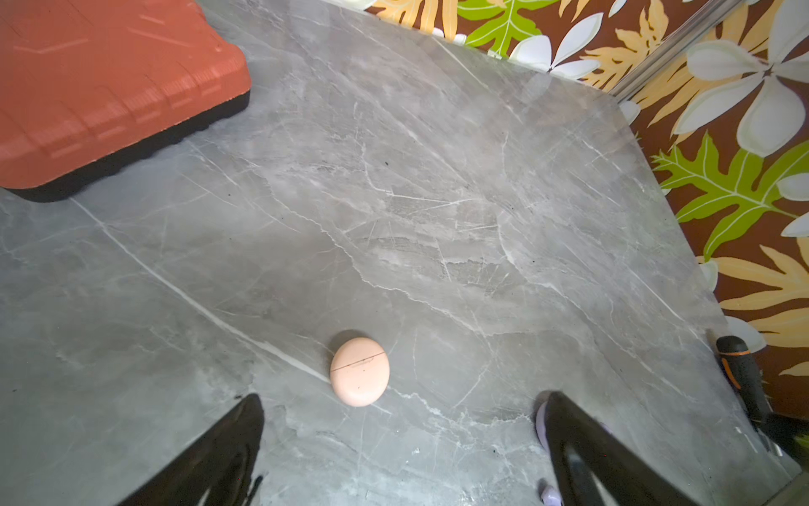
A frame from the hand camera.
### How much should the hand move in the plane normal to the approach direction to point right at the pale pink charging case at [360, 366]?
left 3.4 cm, down 9.7 cm

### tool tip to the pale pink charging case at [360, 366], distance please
14.7 cm

